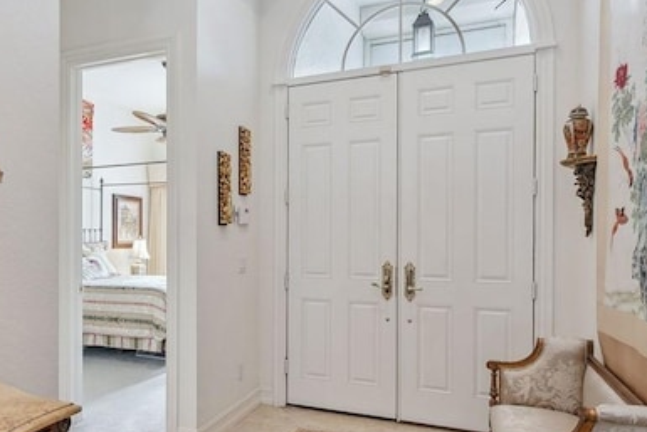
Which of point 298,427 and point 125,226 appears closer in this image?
point 298,427

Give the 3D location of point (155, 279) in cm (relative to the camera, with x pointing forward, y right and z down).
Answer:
(579, -194, 74)

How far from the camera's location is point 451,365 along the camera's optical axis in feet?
11.6

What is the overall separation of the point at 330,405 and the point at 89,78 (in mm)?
4885

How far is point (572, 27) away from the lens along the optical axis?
11.4 feet

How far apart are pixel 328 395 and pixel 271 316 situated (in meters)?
0.71

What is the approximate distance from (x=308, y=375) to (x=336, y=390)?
23 centimetres

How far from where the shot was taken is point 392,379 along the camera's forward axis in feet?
12.0

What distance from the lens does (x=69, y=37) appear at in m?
3.32

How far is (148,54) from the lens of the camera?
3182 millimetres

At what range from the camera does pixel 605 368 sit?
245cm

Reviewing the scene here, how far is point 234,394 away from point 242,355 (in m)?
0.27

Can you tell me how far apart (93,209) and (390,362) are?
17.2ft

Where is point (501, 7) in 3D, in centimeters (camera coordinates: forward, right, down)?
(369, 113, -135)

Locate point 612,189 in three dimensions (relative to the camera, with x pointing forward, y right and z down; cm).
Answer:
(249, 124, -11)

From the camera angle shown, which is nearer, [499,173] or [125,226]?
[499,173]

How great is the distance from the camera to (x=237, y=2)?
3.67 m

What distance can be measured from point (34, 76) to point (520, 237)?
9.49ft

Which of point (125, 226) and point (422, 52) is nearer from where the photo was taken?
point (422, 52)

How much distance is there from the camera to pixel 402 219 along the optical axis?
367 cm

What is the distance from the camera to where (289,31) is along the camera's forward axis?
3945 mm
